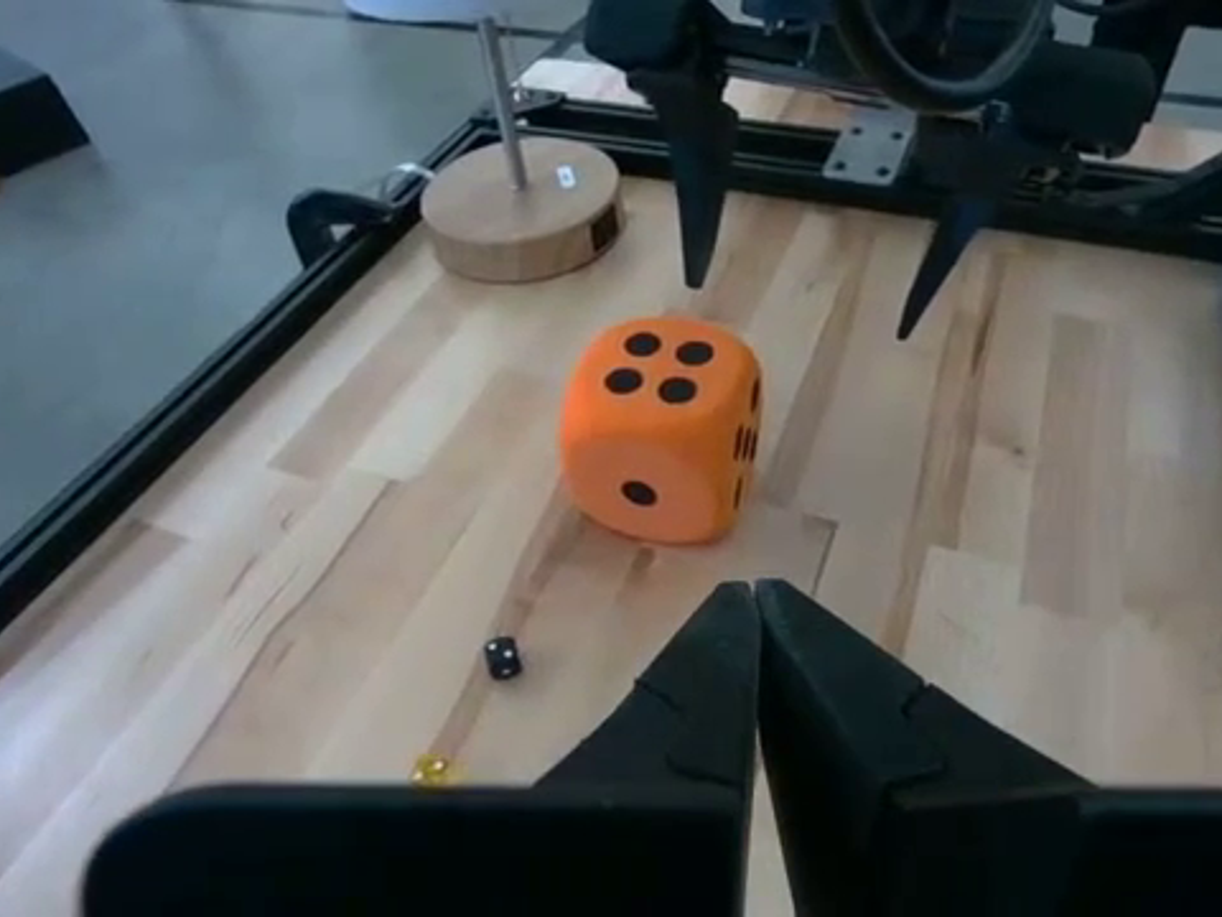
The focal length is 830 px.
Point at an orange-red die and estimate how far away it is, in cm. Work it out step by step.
Location: (663, 398)
Edges: (649, 541), (669, 317)
Span in the image = sqrt((669 - 649)^2 + (541 - 317)^2) = 225 px
Real span ≈ 10.6 cm
Depth = focal length * real span / span in the image = 830 * 10.6 / 225 = 39.1 cm
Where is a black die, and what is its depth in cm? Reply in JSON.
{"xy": [505, 663], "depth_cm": 35.6}
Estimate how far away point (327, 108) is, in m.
2.872
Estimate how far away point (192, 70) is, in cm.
315.9
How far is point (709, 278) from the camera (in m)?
0.545
